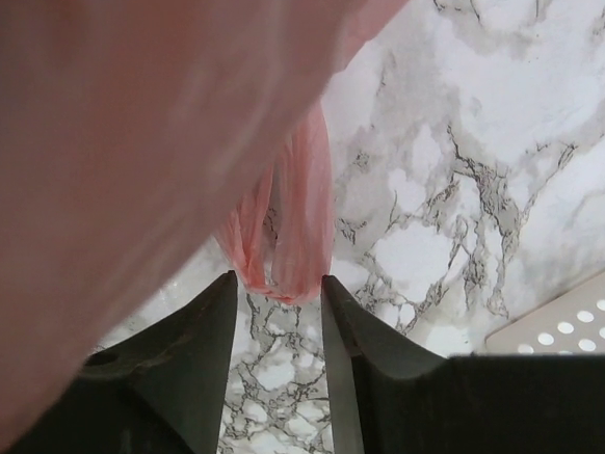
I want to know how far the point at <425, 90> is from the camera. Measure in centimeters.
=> 16.5 centimeters from the camera.
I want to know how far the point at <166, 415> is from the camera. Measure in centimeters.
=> 6.8 centimeters from the camera.
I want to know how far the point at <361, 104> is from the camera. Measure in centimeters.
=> 15.9 centimeters from the camera.
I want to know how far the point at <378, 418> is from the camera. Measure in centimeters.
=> 5.1 centimeters from the camera.
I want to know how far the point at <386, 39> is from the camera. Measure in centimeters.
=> 14.9 centimeters from the camera.
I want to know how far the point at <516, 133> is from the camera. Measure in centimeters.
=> 19.2 centimeters from the camera.
